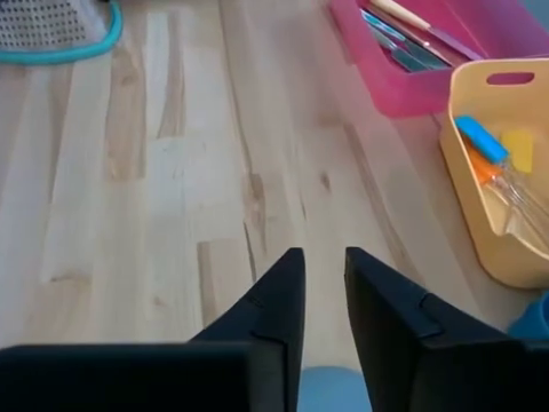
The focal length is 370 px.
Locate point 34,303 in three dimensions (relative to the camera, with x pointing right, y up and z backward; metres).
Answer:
(-0.192, -0.078, -0.308)

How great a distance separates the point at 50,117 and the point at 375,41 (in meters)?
0.36

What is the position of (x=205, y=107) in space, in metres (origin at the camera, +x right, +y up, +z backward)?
(-0.077, 0.110, -0.421)

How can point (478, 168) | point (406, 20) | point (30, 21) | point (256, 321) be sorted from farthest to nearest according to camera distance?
point (406, 20) → point (30, 21) → point (478, 168) → point (256, 321)

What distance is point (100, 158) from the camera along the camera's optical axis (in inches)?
15.17

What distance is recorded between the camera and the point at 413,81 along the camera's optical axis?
1.154 ft

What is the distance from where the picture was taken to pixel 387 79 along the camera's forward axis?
14.49 inches

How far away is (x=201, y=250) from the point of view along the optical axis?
328 mm

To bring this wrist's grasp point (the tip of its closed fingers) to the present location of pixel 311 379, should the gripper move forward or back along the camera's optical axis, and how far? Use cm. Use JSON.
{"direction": "forward", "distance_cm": 15.9}

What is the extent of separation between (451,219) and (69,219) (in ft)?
1.15

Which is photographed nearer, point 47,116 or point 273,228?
point 273,228

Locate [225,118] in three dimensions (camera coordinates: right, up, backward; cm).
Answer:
(-5.3, 9.5, -41.0)

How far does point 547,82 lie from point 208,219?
1.145 ft

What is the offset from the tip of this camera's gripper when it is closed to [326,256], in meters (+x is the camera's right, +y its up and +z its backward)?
(0.028, -0.026, -0.212)

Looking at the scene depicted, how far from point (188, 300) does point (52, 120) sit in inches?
10.42

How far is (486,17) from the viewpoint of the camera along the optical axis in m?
0.46

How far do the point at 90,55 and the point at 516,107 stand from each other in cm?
49.3

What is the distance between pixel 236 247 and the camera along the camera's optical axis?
1.077 ft

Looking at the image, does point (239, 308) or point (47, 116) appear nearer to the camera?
point (239, 308)

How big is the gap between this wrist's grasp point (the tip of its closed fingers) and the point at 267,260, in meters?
0.22

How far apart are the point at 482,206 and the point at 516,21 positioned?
0.890 feet

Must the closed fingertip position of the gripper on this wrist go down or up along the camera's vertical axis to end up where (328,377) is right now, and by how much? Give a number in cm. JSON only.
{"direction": "down", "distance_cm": 10.6}

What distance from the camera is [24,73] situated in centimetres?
45.9

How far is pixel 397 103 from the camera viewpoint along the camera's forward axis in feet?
1.25

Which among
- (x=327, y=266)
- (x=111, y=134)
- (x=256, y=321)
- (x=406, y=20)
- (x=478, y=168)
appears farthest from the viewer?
(x=406, y=20)

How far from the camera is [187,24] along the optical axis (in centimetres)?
50.5

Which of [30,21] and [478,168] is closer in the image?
[478,168]
